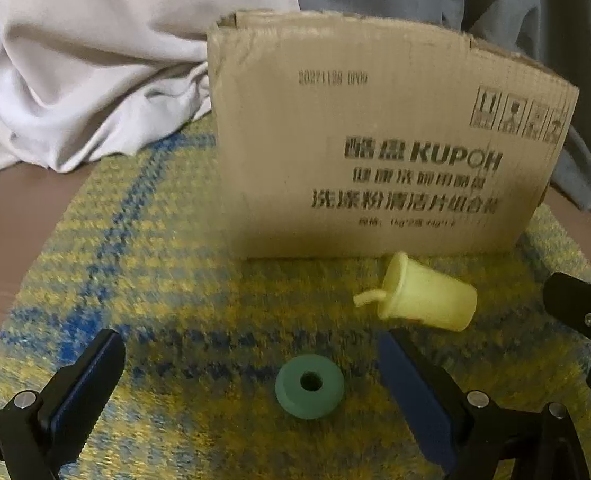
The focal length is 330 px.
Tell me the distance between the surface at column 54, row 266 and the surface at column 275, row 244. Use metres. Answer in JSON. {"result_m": 0.176}
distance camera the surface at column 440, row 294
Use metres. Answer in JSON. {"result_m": 0.170}
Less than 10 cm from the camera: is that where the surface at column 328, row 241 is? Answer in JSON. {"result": false}
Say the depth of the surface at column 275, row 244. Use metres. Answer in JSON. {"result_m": 0.210}
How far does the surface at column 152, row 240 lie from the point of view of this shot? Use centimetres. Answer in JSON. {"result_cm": 23.4}
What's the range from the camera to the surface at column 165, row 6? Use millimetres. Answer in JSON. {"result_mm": 288}
